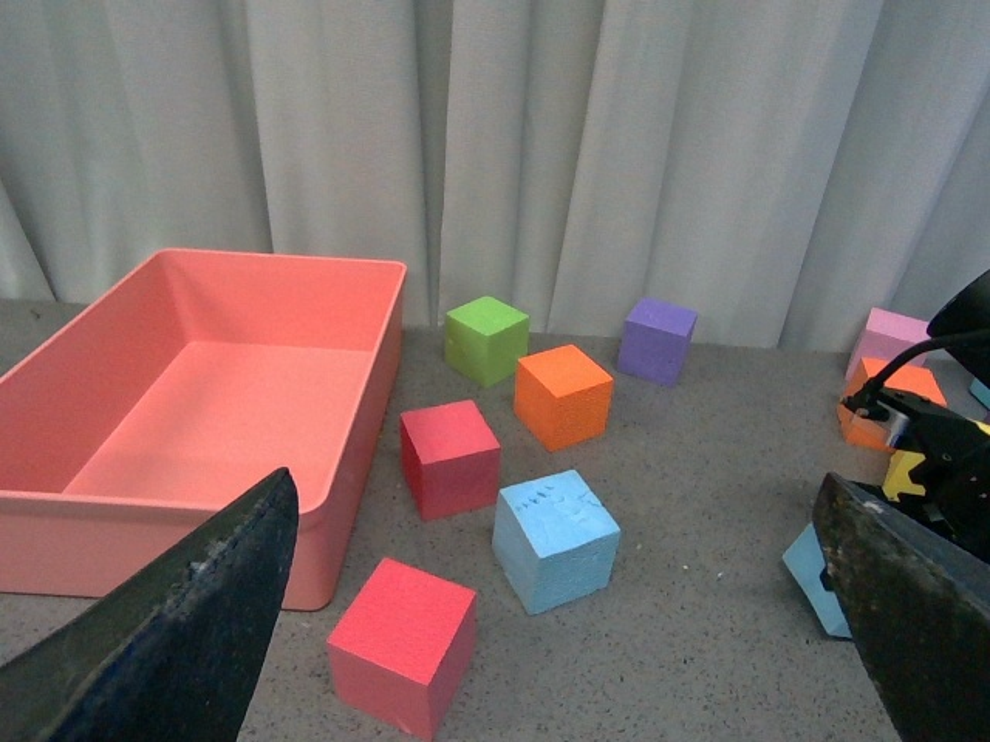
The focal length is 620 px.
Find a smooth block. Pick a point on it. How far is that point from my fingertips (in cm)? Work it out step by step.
Where the fingertips would meet: pixel (556, 492), depth ≈ 10.2 cm
Smooth block: pixel (399, 648), depth ≈ 31.4 cm
Ahead = object depth - fingertip depth = 31.4 - 10.2 = 21.2 cm
Right of the fingertips ≈ -5.8 cm
Down from the fingertips ≈ 11.8 cm
Distance = sqrt(ahead^2 + right^2 + down^2) = sqrt(21.2^2 + (-5.8)^2 + 11.8^2) = 24.9 cm
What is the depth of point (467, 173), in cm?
60.0
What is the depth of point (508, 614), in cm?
40.1
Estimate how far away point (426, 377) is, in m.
0.625
